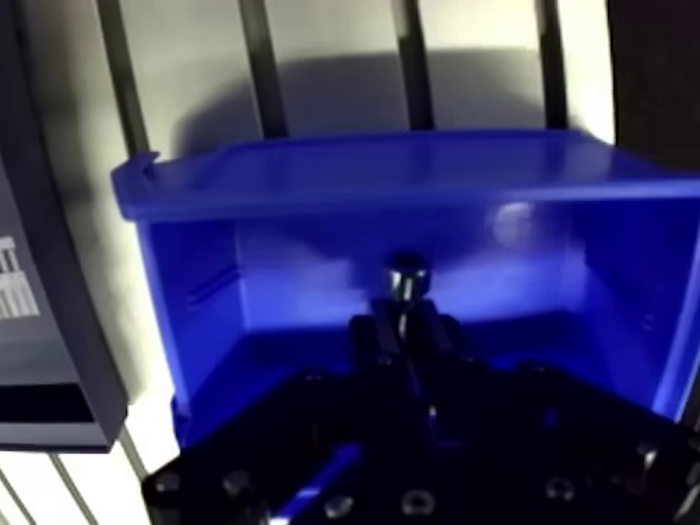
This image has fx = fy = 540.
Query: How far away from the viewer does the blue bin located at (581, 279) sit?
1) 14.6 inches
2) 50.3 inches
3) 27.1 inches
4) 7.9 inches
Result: 4
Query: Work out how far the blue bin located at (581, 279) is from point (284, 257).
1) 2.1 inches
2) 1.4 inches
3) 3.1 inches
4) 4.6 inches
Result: 4
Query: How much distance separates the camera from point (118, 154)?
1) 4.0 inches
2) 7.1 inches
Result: 2
